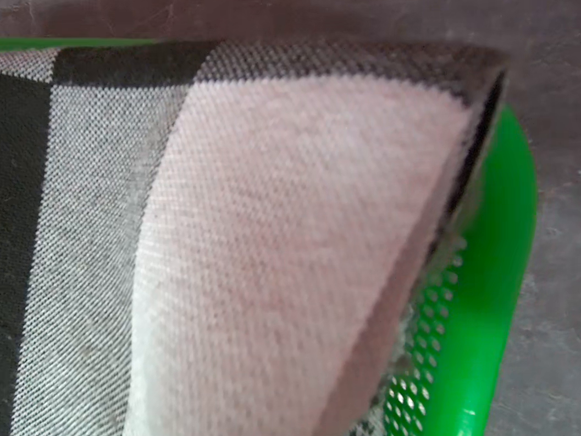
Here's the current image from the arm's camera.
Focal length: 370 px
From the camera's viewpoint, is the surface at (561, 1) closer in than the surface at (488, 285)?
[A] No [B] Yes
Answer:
[A]
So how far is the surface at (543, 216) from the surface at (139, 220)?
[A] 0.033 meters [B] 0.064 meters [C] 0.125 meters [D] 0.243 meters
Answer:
[D]
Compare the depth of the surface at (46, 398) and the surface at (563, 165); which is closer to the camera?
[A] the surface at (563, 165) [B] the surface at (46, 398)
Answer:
[B]
